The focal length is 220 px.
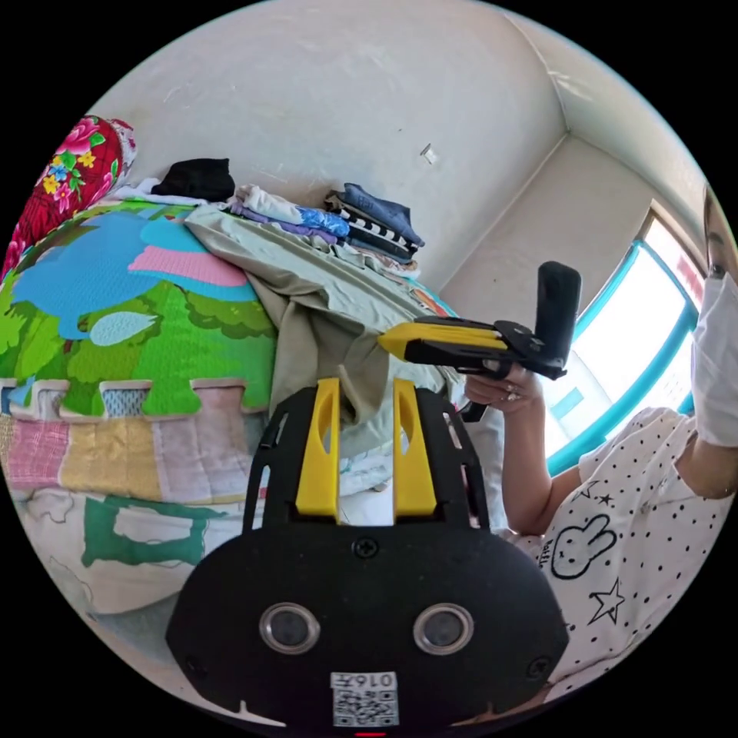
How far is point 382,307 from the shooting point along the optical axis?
0.566 m

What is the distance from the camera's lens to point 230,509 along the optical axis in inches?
6.09

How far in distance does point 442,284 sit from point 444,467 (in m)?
2.603

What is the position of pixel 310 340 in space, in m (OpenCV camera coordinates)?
(-0.082, -0.048, 0.275)

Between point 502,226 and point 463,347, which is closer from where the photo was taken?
point 463,347

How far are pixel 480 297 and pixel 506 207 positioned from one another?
1.109 metres

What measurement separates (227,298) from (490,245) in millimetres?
2546

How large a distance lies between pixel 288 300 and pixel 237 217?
61.3cm

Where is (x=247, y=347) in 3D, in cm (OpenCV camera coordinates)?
(-14.8, -3.4, 23.0)

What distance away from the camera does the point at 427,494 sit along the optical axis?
64mm

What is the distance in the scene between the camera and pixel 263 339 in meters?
0.254

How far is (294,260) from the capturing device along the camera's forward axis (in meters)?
0.504

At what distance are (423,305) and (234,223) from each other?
2.447ft

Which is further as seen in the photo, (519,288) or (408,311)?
(519,288)

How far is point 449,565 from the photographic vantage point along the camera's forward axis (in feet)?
0.131

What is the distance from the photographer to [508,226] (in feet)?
5.586

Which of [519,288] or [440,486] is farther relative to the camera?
[519,288]

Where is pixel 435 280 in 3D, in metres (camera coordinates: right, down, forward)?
(0.685, -1.052, 2.200)

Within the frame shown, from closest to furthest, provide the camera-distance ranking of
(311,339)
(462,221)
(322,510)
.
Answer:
(322,510), (311,339), (462,221)

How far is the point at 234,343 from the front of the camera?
223mm

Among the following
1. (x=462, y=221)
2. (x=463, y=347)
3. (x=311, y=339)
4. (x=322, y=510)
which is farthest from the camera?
(x=462, y=221)

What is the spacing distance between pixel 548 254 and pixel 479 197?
0.845 m

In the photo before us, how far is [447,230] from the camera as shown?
1.657m
